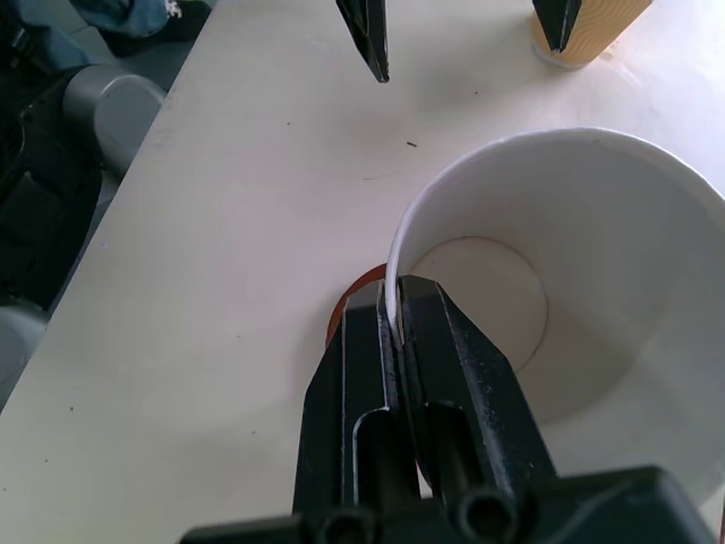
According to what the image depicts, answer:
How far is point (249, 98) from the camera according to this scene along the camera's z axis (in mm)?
276

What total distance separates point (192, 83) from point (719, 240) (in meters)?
0.280

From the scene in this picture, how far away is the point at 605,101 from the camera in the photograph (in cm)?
30.7

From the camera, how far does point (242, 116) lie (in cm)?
27.2

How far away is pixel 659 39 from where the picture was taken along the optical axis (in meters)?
0.328

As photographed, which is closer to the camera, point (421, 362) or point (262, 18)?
point (421, 362)

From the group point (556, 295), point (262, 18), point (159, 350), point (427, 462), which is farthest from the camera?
point (262, 18)

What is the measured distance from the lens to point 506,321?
0.477ft

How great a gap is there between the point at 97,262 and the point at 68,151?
0.824 feet

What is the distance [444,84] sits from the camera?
29.4 cm

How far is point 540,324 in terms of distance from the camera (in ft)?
0.474

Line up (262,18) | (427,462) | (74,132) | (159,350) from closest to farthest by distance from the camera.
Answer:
1. (427,462)
2. (159,350)
3. (262,18)
4. (74,132)

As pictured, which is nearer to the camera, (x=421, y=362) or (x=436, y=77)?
(x=421, y=362)

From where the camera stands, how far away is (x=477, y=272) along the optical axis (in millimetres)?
142

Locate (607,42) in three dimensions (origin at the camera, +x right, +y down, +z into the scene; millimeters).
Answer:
(159, -145, 280)

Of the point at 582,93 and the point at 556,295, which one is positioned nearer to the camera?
the point at 556,295

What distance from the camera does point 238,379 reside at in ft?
0.749

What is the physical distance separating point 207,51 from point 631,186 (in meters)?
0.275

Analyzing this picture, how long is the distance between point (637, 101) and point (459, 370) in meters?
0.335

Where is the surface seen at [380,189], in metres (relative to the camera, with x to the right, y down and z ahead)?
(0.014, -0.048, 0.267)

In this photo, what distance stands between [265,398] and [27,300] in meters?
0.322

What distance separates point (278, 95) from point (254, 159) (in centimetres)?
4.7

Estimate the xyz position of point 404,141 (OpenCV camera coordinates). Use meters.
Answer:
(0.030, -0.081, 0.278)
